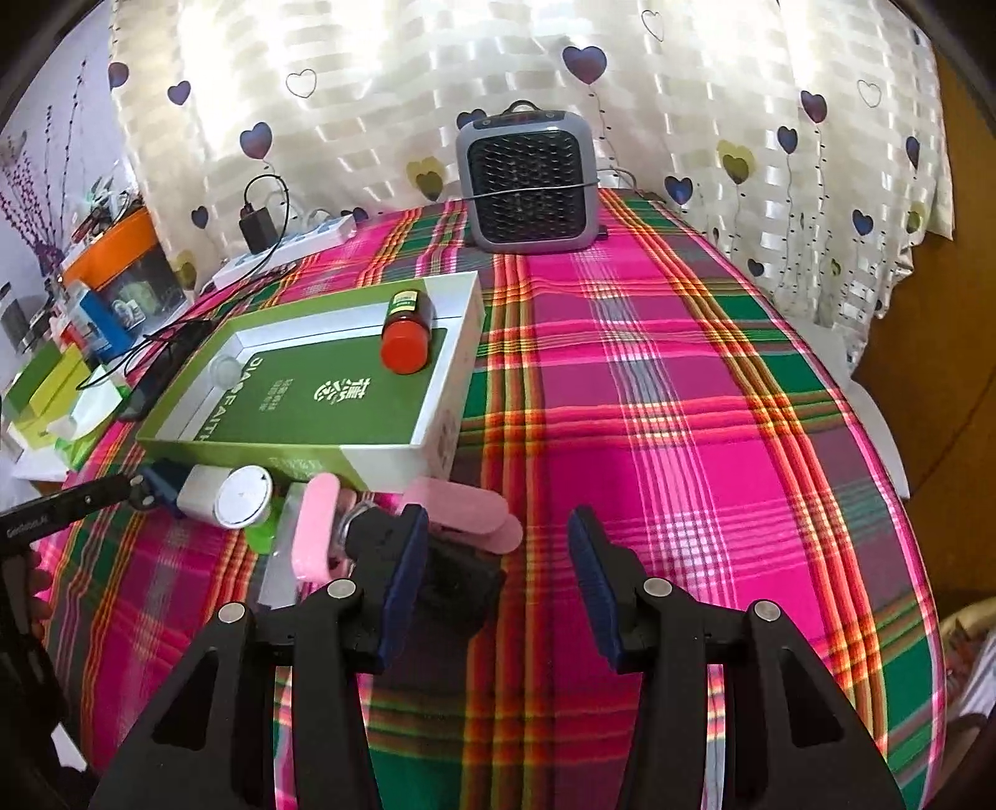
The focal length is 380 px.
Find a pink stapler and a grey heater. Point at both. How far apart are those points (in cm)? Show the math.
Pink stapler: at (468, 516), depth ≈ 13.6 cm
Grey heater: at (527, 167), depth ≈ 26.6 cm
Offset across the image ≈ 24.4 cm
Depth offset = 26.6 - 13.6 = 13.0 cm
Distance = sqrt(offset across the image^2 + depth offset^2) = sqrt(24.4^2 + 13.0^2) = 27.6 cm
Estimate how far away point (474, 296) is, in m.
0.23
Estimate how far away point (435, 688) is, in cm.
11.1
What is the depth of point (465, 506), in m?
0.14
